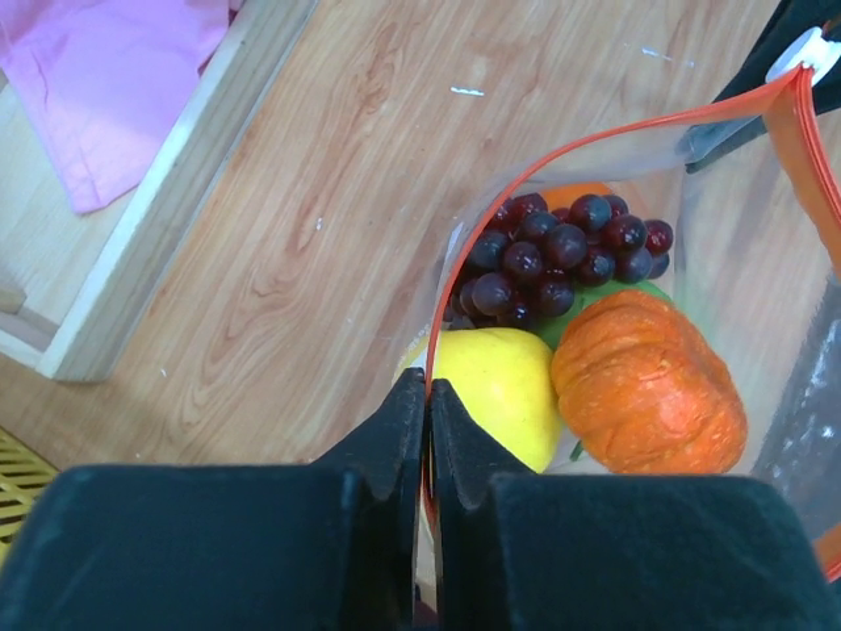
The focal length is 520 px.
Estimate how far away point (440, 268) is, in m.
0.38
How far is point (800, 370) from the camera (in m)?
0.34
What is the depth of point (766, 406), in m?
0.34
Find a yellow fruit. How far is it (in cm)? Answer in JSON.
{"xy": [494, 367], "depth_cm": 20.3}
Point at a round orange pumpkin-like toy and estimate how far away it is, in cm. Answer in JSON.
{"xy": [649, 400], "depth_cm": 17.1}
